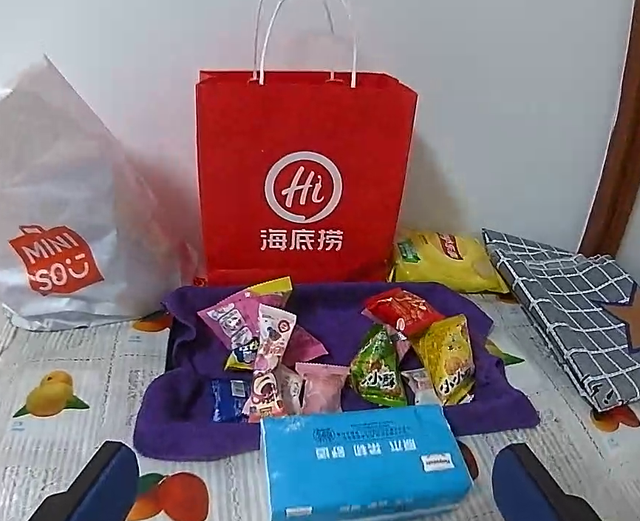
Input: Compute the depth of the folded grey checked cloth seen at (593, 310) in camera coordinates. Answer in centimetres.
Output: 58.1
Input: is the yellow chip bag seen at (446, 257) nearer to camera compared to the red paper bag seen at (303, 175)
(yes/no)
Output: no
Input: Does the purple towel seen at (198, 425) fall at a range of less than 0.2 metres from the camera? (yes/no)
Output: no
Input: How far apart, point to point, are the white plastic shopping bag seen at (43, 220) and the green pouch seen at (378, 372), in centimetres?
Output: 36.6
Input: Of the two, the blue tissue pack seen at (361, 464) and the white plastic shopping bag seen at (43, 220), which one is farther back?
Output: white plastic shopping bag
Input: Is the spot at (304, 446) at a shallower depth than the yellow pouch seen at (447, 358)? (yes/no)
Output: yes
